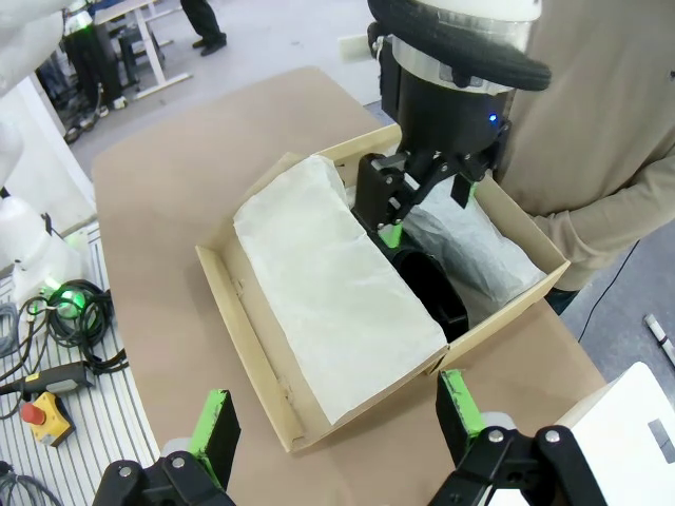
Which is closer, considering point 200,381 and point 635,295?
point 200,381

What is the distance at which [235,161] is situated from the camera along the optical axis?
28.28 inches

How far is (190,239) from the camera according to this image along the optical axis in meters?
0.641

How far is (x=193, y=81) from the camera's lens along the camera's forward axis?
2.353m

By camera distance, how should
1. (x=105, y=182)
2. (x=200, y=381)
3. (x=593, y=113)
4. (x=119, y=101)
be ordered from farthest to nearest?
(x=119, y=101) > (x=105, y=182) > (x=200, y=381) > (x=593, y=113)

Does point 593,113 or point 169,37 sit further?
point 169,37

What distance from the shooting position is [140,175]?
30.06 inches

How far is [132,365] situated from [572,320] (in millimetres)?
1186

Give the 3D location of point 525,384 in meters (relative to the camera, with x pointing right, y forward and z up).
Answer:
(0.244, 0.427, -0.150)

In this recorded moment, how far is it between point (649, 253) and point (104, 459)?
1.700 meters

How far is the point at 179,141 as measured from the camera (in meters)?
0.797

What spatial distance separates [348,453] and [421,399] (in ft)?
0.367

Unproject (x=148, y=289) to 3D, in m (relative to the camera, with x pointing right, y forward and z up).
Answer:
(-0.311, 0.603, -0.041)

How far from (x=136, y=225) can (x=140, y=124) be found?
6.324 feet

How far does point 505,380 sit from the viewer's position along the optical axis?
1.430 feet

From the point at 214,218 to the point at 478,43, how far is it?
1.904ft

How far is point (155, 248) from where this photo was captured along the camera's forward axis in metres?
0.648

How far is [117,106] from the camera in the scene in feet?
7.663

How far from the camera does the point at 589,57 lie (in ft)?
1.038

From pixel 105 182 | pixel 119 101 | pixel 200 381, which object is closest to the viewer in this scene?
pixel 200 381

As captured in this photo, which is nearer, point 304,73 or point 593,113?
point 593,113

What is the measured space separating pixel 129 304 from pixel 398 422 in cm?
47.1

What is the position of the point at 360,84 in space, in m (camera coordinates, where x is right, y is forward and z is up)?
(0.162, 2.031, 1.028)
